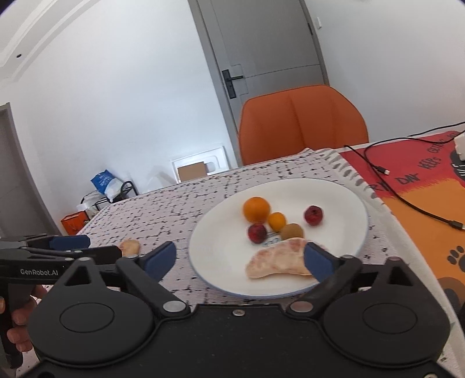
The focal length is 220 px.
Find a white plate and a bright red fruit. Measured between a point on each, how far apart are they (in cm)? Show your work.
White plate: at (221, 249), depth ~ 26.2 cm
Bright red fruit: at (314, 214), depth ~ 25.1 cm
Difference in the image plane ~ 12.0 cm
Depth difference = 26.2 - 25.1 = 1.1 cm
Straight-line distance = sqrt(difference in the image plane**2 + depth difference**2) = sqrt(12.0**2 + 1.1**2) = 12.1 cm
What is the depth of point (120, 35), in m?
1.311
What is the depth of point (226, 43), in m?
1.377
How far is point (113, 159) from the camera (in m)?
1.821
